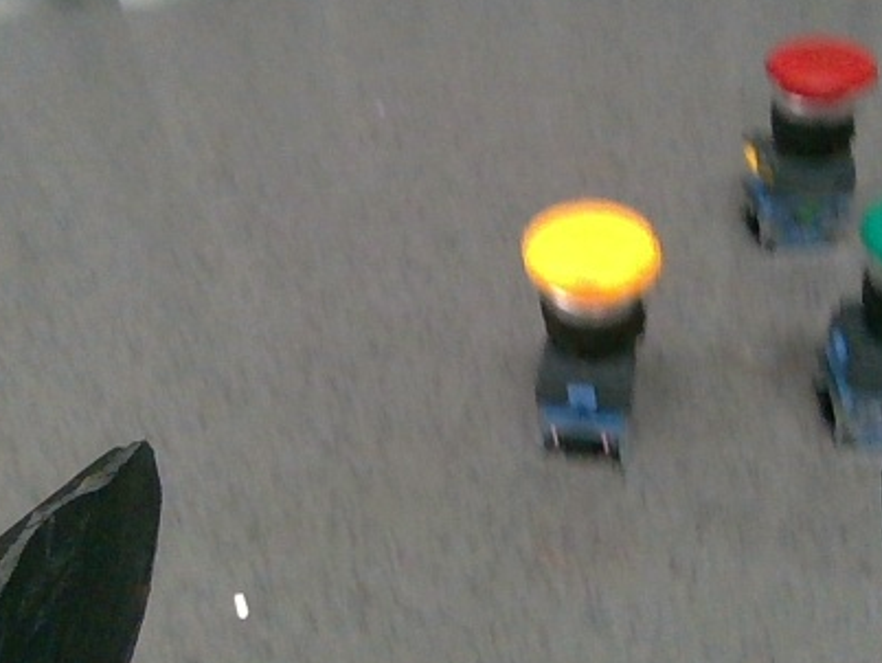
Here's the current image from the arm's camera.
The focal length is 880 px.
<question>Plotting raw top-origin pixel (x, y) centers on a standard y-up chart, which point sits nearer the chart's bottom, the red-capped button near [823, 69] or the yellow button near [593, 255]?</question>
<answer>the red-capped button</answer>
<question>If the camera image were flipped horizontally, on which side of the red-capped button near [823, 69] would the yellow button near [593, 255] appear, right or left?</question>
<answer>right</answer>
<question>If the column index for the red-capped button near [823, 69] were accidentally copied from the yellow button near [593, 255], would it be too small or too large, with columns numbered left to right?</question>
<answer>too small</answer>
